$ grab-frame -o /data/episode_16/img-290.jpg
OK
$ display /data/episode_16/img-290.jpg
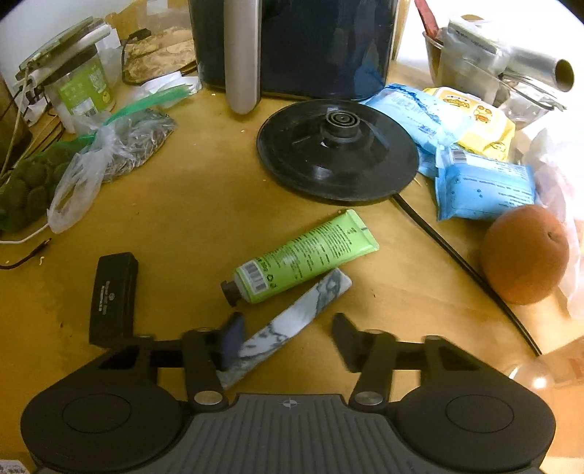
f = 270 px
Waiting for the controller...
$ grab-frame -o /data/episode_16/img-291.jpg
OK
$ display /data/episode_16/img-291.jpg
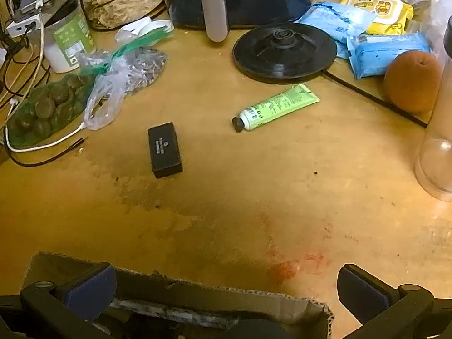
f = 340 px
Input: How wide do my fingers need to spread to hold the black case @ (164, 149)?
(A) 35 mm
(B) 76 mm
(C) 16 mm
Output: (A)
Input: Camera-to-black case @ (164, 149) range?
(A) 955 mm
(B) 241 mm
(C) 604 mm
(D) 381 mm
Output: (D)
